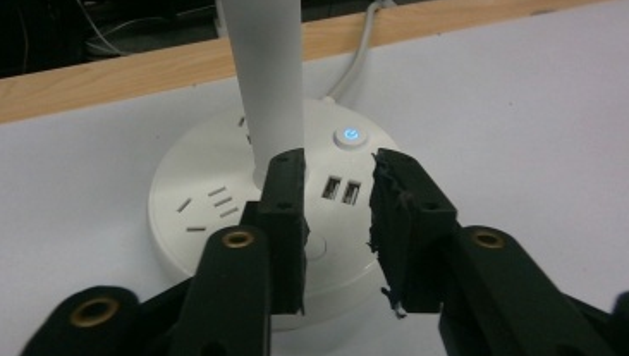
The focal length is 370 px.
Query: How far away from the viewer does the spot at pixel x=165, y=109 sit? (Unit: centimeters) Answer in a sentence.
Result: The z-distance from the camera to the spot at pixel x=165, y=109 is 24.2 centimeters.
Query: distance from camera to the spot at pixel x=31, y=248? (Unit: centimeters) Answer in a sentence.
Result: The z-distance from the camera to the spot at pixel x=31, y=248 is 17.5 centimeters.
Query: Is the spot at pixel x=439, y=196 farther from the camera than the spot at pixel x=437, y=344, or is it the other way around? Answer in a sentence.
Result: Of the spot at pixel x=439, y=196 and the spot at pixel x=437, y=344, the more remote from the camera is the spot at pixel x=437, y=344.
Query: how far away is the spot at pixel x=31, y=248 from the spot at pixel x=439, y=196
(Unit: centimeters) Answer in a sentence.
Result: The estimated distance from the spot at pixel x=31, y=248 to the spot at pixel x=439, y=196 is 18.9 centimeters.
